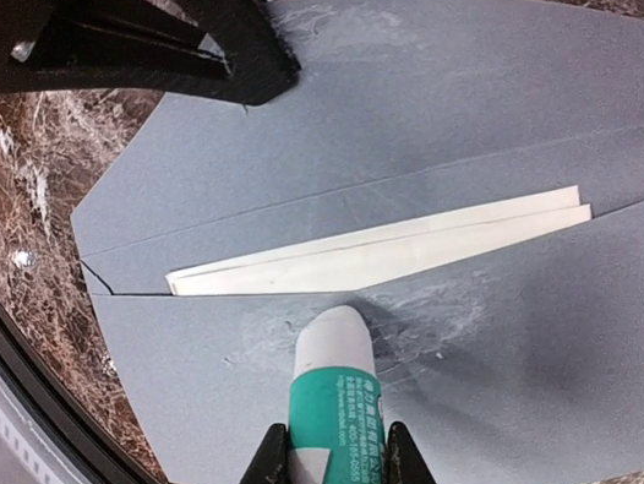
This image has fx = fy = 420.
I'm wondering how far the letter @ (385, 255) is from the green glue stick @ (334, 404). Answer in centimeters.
4.3

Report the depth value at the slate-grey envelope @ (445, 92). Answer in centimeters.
9.8

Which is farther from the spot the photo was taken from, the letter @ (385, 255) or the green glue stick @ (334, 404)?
letter

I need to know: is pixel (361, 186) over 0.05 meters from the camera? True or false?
true

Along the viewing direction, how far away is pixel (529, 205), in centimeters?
9.7

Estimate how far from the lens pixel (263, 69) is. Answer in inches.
3.7

